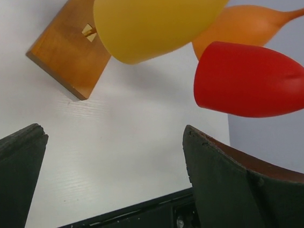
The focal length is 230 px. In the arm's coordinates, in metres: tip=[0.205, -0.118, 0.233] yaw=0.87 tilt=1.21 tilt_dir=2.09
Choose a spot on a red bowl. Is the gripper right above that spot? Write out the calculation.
Red bowl: pixel (254, 80)
Spot straight below the gripper: (2, 135)
Error right in the image ≈ 0.158 m
Error up in the image ≈ 0.055 m
Image right, in the arm's axes = (cos(yaw), sin(yaw)) = (cos(0.87), sin(0.87)) = (0.645, 0.764)
Image up, in the arm's axes = (-sin(yaw), cos(yaw)) = (-0.764, 0.645)
Move = error right * image right + error up * image up = 0.158 * (0.645, 0.764) + 0.055 * (-0.764, 0.645) = (0.060, 0.156) m
New position = tip + move = (0.205, -0.118) + (0.060, 0.156) = (0.265, 0.038) m
Distance to move = sqrt(0.060^2 + 0.156^2) = 0.167 m
Lined up (within 0.02 m)? 0.167 >= 0.02, so no
